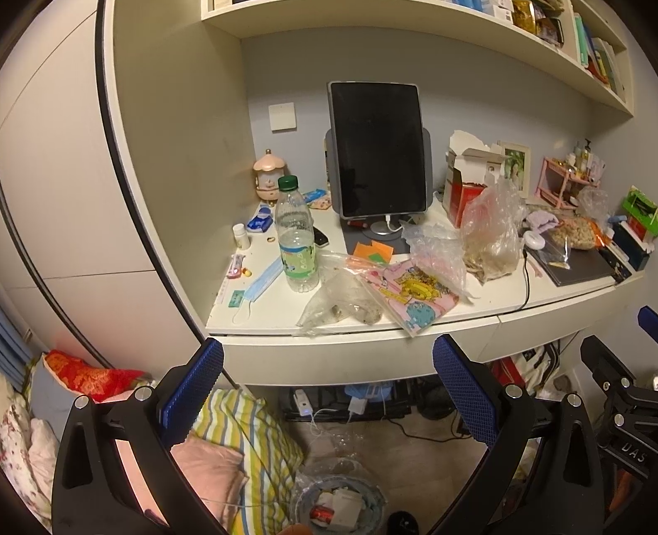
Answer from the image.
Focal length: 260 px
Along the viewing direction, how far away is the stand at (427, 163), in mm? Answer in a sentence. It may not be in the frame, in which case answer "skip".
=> I'd estimate 553 mm.
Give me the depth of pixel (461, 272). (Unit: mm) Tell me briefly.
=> Looks like 456 mm.
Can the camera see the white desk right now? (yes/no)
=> yes
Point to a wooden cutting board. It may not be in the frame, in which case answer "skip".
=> skip
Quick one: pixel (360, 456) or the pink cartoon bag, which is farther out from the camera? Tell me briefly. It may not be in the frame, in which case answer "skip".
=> Pixel (360, 456), I'd say.
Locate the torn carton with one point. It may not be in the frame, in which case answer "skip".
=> (470, 180)
